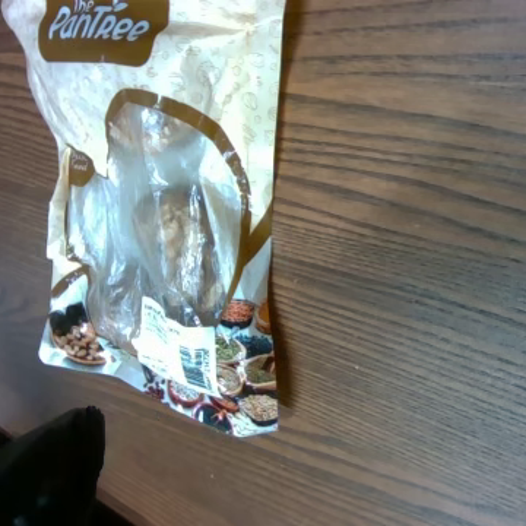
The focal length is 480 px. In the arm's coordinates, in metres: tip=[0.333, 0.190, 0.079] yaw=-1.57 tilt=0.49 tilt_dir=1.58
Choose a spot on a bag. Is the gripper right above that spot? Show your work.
Bag: pixel (155, 70)
Where the gripper would land: (455, 269)
Gap right in the image ≈ -0.108 m
Gap up in the image ≈ 0.063 m
Image right, in the arm's axes = (cos(yaw), sin(yaw)) = (cos(-1.57), sin(-1.57)) = (0.001, -1.000)
Image up, in the arm's axes = (-sin(yaw), cos(yaw)) = (1.000, 0.001)
Move = gap right * image right + gap up * image up = -0.108 * (0.001, -1.000) + 0.063 * (1.000, 0.001) = (0.063, 0.108) m
Target = tip + move = (0.333, 0.190) + (0.063, 0.108) = (0.396, 0.298) m
Distance to move = sqrt(0.063^2 + 0.108^2) = 0.125 m
Lined up (within 0.02 m)? 0.125 >= 0.02, so no
